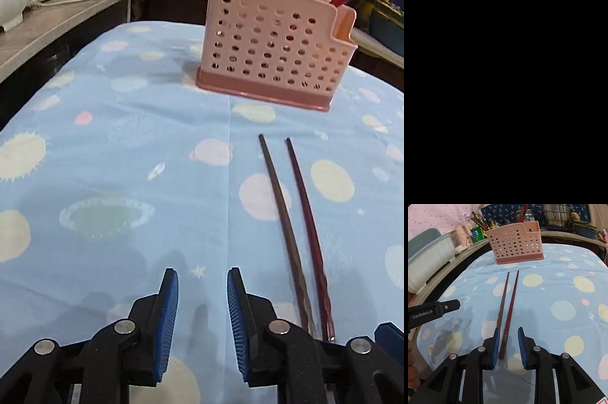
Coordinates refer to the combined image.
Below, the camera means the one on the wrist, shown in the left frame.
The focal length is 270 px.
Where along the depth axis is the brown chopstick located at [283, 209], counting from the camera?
21.9 cm
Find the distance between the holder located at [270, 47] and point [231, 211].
19.5 cm
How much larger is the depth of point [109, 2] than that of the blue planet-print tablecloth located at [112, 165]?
16.7 cm
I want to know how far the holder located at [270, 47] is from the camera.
26.3 cm
